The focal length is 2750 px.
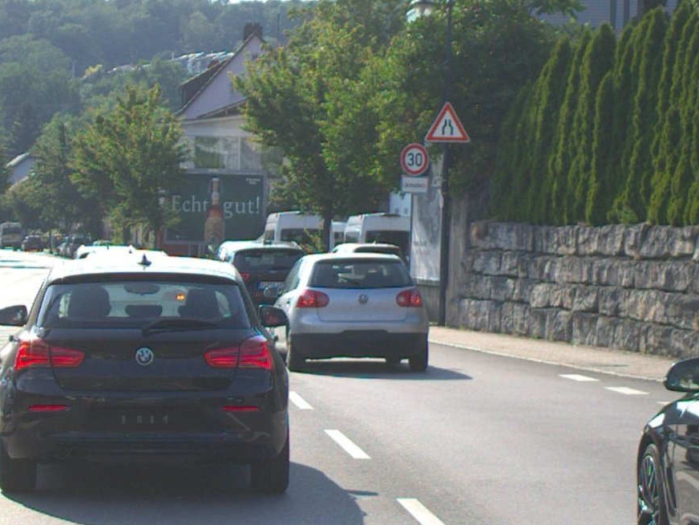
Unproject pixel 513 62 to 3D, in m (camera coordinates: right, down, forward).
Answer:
(3.12, -3.80, 52.87)

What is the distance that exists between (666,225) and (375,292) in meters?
9.25

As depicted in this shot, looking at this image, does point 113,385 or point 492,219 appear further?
point 492,219

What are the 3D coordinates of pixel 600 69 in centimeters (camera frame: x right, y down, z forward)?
(421, -322, 4661)

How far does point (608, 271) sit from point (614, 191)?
1706 millimetres

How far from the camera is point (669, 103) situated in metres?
42.6

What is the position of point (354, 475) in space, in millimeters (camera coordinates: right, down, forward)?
(35, 1391, 18071)

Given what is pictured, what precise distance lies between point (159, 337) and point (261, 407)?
70cm

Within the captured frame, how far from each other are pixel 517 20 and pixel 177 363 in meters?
37.9

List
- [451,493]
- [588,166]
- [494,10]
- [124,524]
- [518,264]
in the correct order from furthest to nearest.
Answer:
[494,10]
[518,264]
[588,166]
[451,493]
[124,524]

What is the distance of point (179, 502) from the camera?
1609cm

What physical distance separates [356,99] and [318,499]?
4236cm

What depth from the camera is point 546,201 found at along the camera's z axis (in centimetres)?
4934

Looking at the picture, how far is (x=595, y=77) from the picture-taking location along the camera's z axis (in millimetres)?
46715

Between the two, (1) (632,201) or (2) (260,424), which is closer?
(2) (260,424)

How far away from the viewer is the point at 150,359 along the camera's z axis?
15.6 metres

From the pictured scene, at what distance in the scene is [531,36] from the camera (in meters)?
52.8

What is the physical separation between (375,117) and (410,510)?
41.3 meters

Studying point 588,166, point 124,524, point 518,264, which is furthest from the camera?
point 518,264

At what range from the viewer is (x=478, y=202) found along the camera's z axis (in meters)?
53.5

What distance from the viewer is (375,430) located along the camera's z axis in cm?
2268

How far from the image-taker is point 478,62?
52556mm

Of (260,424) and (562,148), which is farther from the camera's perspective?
(562,148)
